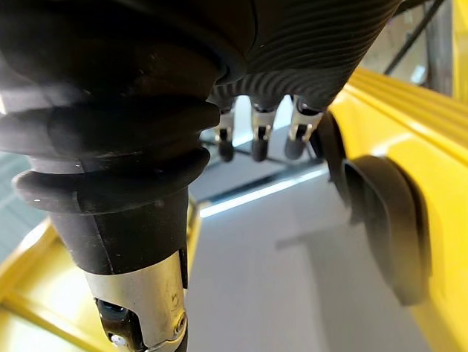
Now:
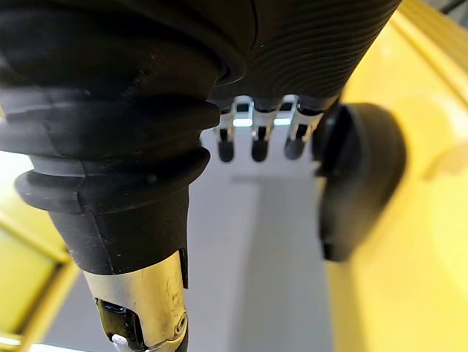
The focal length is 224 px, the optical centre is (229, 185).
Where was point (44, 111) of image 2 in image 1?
on the gripper
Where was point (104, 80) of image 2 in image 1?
on the gripper
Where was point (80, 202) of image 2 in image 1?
on the gripper
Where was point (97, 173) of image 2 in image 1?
on the gripper
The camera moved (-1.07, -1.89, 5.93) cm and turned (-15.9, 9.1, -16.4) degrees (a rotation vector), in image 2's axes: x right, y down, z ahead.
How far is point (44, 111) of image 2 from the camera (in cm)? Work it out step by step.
Same point in image 1: it moves with the camera, so can't triangulate
Depth by eye ≈ 4.7 cm
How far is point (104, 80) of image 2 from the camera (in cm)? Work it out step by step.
Same point in image 1: it moves with the camera, so can't triangulate
Depth by eye ≈ 4.4 cm
